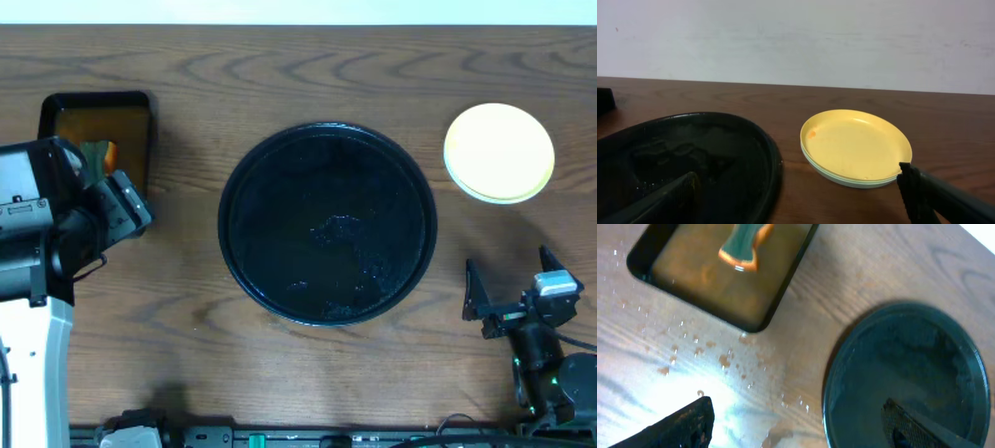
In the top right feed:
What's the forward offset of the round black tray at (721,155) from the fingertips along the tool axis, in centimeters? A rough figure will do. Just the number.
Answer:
22
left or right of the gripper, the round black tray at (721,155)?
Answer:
left
